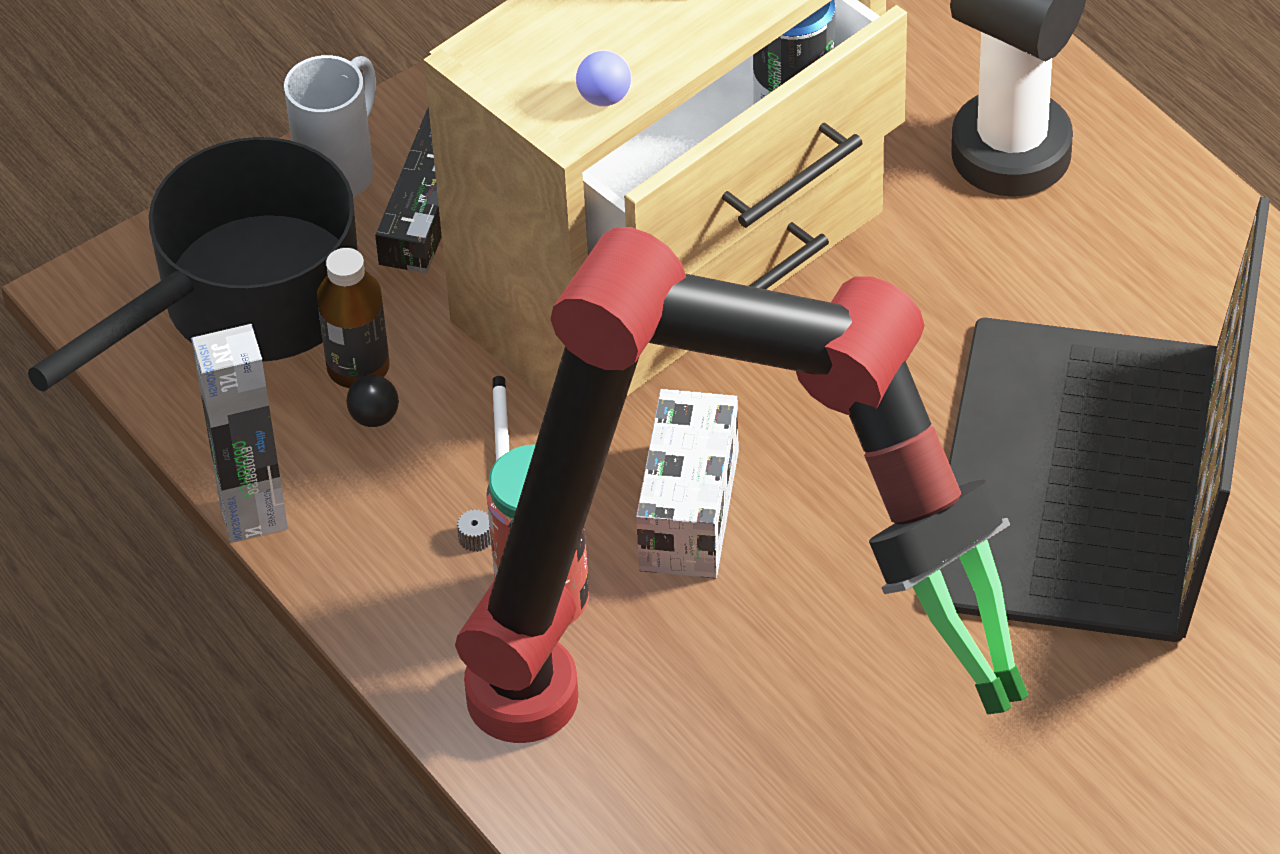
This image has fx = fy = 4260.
Input: Compute the depth of the box at 240,432 in camera coordinates.
Options: 22.2 feet | 10.9 feet
Output: 10.9 feet
Input: Compute the depth of the laptop at 1104,464 in camera coordinates.
Options: 11.2 feet | 101.2 feet | 48.6 feet | 23.4 feet
Output: 11.2 feet
Input: Compute the depth of the spot at pixel 958,465 in camera coordinates.
Options: 79.6 feet | 21.6 feet | 11.2 feet | 41.4 feet
Output: 11.2 feet
Input: Compute the depth of the ball at 372,401 in camera coordinates.
Options: 2.4 feet | 1.1 feet | 11.3 feet | 5.2 feet
Output: 11.3 feet
Input: Compute the depth of the spot at pixel 1042,462 in camera coordinates.
Options: 5.1 feet | 11.2 feet | 16.7 feet | 7.6 feet
Output: 11.2 feet
Input: Compute the depth of the spot at pixel 1012,671 in camera coordinates.
Options: 9.8 feet | 20.7 feet
Output: 9.8 feet
Input: Determine whether the spot at pixel 335,181 is positioned farther from the camera than the spot at pixel 553,536.
Options: Yes | No
Output: Yes
Input: Taking depth into account, what's the distance between the box at 240,432 and the ball at 372,401?
Options: 0.3 feet | 0.6 feet
Output: 0.6 feet
